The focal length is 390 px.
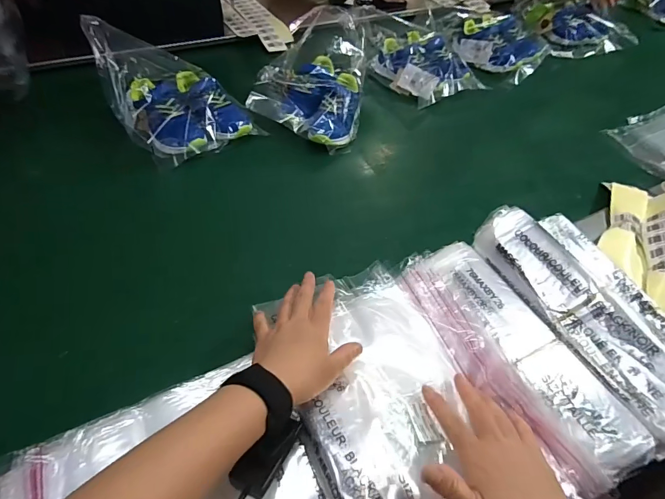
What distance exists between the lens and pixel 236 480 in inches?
12.83

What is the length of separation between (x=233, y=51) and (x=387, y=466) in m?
0.939

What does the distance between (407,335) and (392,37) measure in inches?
28.51

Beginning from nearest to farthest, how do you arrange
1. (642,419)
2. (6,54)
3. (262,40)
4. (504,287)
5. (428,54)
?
(642,419)
(504,287)
(6,54)
(428,54)
(262,40)

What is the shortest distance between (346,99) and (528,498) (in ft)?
2.064

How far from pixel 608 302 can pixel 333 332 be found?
0.292 meters

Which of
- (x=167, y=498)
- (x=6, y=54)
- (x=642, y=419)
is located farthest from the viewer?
(x=6, y=54)

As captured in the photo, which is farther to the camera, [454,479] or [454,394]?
[454,394]

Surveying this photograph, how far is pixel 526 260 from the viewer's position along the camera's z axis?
1.557ft

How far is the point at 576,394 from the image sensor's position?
40.2 cm

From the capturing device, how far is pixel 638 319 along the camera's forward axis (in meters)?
0.404

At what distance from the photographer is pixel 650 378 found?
0.381 metres

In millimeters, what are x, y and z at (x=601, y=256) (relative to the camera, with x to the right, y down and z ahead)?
(336, 9, 500)

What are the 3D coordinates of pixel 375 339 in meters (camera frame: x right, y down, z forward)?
(0.049, 0.102, 0.449)

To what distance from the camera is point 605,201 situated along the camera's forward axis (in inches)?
26.30

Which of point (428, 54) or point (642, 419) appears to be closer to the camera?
point (642, 419)

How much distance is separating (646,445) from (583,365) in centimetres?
8.0

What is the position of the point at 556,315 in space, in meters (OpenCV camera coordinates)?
(0.246, 0.073, 0.440)

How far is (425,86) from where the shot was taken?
82.4cm

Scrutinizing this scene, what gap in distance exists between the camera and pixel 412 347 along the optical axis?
45.0cm

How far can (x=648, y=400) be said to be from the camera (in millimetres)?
378

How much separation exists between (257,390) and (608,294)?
37.4cm

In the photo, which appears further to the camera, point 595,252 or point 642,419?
point 595,252
